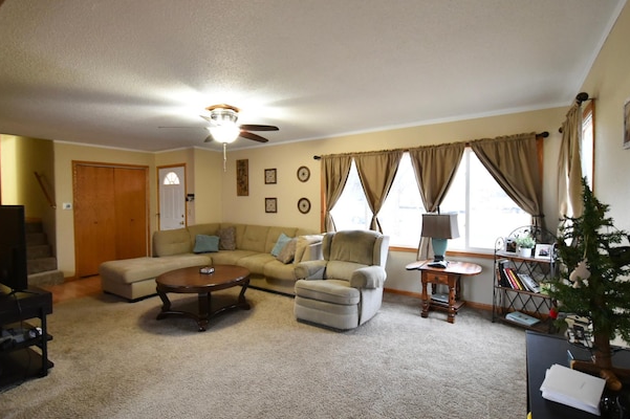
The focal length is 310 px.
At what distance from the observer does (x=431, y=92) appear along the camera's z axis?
10.5 feet

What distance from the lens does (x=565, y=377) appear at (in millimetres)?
1152

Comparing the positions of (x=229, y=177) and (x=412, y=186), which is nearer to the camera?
(x=412, y=186)

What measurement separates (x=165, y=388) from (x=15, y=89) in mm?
3076

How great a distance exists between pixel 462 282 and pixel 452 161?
5.24 ft

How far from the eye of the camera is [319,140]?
17.8ft

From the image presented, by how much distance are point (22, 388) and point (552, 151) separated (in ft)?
18.1

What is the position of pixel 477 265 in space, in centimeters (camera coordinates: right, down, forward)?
(201, 69, 390)

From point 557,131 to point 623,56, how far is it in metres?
2.06

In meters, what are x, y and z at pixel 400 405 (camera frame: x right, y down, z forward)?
(0.59, 1.36, 2.19)

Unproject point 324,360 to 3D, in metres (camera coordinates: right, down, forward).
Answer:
(0.08, 1.34, 2.79)

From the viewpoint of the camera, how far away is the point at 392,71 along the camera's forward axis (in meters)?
2.64

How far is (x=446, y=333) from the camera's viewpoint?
3338 mm

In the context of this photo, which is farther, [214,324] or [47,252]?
[47,252]

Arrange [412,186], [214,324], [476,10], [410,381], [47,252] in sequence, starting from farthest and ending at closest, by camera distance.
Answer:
[47,252] > [412,186] > [214,324] > [410,381] > [476,10]

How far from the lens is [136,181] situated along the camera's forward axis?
6.70 metres

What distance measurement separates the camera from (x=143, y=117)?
159 inches

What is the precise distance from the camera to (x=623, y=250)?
46.6 inches

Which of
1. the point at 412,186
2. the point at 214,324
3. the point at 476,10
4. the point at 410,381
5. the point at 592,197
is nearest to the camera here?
the point at 592,197

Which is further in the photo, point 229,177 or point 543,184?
point 229,177

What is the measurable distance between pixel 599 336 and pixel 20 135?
7.17 m

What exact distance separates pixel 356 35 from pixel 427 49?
0.57 m

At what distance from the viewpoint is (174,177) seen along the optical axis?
21.4 feet
